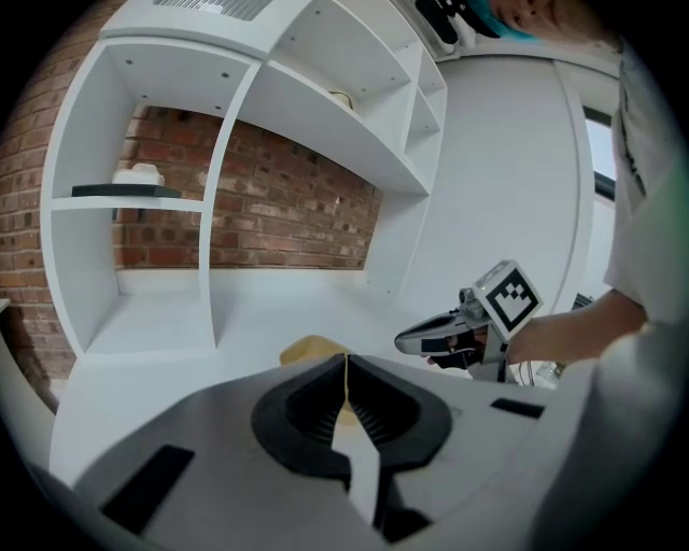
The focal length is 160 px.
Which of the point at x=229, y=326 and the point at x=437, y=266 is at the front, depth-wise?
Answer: point at x=229, y=326
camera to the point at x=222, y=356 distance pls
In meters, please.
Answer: 0.244
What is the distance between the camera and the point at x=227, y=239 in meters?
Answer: 0.463
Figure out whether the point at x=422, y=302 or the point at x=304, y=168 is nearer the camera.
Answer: point at x=304, y=168
